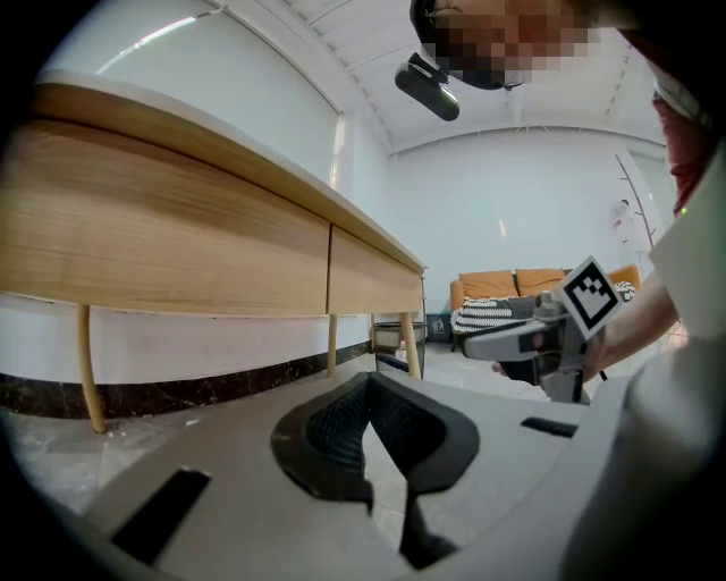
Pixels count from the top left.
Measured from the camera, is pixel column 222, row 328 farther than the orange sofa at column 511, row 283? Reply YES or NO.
NO

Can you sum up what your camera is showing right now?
A person leans over beside a wooden desk in a white-walled room, holding a device with a black-and-white square marker, with an orange sofa in the background and my gripper in front.

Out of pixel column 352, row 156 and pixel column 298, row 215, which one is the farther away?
pixel column 352, row 156

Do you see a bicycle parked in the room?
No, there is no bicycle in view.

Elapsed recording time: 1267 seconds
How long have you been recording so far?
I have been recording for 1267 seconds.

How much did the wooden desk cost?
I can't tell its price.

